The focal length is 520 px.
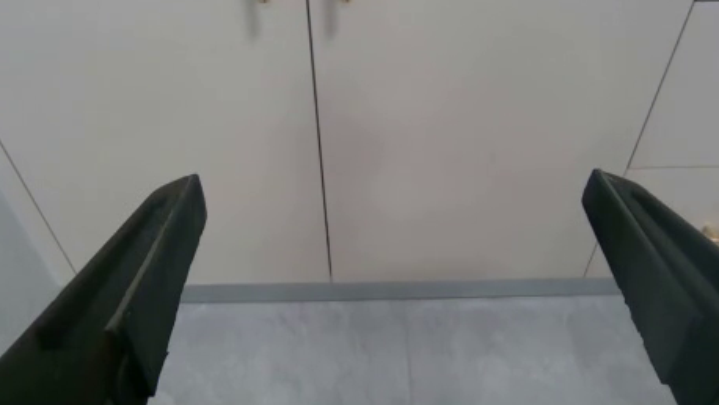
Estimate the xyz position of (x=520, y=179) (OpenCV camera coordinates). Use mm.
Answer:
(227, -32, 719)

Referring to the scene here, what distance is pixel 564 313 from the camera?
926mm

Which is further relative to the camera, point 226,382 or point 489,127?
point 226,382

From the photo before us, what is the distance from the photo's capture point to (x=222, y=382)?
852mm

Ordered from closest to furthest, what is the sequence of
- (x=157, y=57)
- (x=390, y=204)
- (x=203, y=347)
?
(x=157, y=57)
(x=390, y=204)
(x=203, y=347)

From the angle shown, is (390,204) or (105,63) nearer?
(105,63)

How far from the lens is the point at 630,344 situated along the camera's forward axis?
87.8cm

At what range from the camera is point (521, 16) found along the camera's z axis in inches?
22.15

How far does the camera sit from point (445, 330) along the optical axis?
35.90 inches

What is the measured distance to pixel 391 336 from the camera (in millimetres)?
908

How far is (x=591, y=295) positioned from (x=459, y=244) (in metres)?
0.334

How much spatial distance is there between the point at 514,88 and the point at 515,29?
0.076 metres

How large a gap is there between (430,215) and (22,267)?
2.001ft

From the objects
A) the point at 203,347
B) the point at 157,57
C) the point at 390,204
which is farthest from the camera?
the point at 203,347

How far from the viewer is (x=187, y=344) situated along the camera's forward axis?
906 mm

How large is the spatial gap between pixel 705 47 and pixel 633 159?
16.3 centimetres

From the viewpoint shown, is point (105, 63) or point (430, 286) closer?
point (105, 63)

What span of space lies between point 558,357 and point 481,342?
13.0 centimetres

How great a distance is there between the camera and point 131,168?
686 millimetres

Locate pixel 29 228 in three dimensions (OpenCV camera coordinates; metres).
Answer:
(-0.489, 0.038, 0.750)

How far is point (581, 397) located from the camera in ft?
2.666

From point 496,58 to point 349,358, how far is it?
1.800ft

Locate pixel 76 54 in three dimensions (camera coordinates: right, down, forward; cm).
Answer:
(-32.0, -16.8, 57.7)
